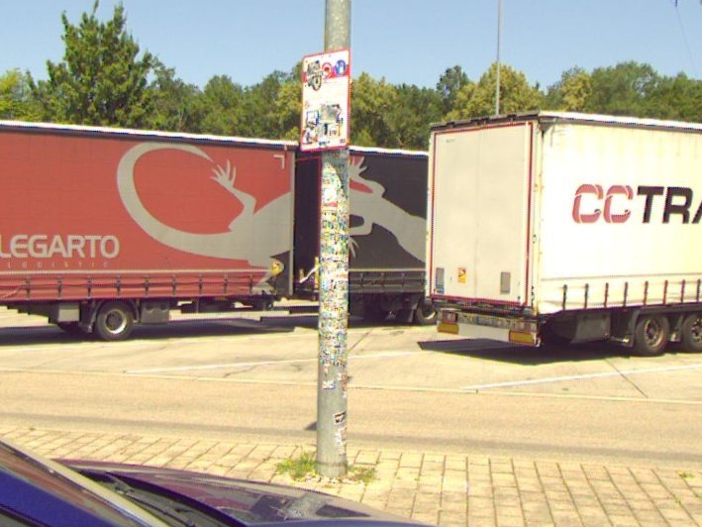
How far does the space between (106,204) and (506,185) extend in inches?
294

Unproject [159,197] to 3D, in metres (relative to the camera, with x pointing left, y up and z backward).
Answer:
(3.87, 1.27, -19.22)

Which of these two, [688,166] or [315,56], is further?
[688,166]

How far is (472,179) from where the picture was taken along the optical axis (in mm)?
17315

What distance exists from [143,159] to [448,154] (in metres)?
5.90

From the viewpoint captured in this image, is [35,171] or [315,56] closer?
[315,56]

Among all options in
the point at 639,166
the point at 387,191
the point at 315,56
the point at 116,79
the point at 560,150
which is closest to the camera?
the point at 315,56

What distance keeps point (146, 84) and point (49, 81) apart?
485 cm

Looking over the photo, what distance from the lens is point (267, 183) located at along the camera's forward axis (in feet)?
68.4

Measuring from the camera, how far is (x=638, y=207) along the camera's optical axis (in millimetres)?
18101

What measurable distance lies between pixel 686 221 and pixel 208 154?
916 centimetres

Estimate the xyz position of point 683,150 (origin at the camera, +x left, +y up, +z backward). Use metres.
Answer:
(-5.89, 1.96, -18.82)

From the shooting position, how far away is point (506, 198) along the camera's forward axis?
55.0 feet

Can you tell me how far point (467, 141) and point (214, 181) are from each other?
5454 millimetres

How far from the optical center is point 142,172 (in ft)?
62.3

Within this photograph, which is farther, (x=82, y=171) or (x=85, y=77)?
(x=85, y=77)

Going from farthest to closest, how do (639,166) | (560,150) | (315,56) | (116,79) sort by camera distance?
1. (116,79)
2. (639,166)
3. (560,150)
4. (315,56)

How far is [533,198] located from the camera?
1651cm

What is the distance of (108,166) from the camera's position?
18.5 metres

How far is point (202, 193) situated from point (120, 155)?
1972 mm

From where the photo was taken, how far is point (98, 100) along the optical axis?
43608mm

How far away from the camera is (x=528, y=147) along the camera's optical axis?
16438 millimetres

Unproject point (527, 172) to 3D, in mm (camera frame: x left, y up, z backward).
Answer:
(-2762, 1409, -16440)
